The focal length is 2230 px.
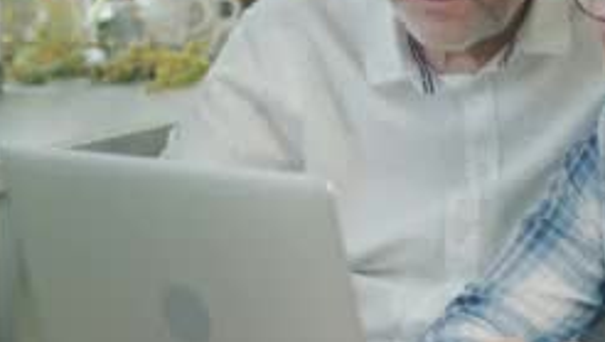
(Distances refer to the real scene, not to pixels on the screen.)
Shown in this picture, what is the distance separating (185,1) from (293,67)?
1.44 m

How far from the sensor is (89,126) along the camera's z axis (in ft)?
8.63

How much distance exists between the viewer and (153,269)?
150 cm

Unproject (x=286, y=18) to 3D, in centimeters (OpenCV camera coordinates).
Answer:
(-2, -16, 228)

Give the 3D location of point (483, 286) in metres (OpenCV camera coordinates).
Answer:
(0.15, 0.10, 1.84)

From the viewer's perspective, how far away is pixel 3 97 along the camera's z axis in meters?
2.99

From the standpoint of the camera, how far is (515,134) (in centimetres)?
215

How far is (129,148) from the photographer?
2.65 metres

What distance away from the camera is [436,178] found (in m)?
2.18

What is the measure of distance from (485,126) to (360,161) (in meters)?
0.15

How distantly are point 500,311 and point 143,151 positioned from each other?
0.97 metres

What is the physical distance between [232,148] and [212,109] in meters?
0.05

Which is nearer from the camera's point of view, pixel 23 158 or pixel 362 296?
pixel 23 158

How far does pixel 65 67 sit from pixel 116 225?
1.77 metres

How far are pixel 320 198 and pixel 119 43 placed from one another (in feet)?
7.38

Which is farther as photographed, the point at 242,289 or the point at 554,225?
the point at 554,225

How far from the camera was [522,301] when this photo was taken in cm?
182

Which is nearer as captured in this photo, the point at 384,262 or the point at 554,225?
the point at 554,225

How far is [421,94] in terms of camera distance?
7.12ft

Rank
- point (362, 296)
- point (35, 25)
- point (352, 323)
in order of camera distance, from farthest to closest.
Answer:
point (35, 25), point (362, 296), point (352, 323)

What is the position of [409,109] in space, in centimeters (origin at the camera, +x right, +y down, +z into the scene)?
(10, -6, 218)

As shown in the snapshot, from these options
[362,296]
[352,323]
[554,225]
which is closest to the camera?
[352,323]

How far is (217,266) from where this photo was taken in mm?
1447
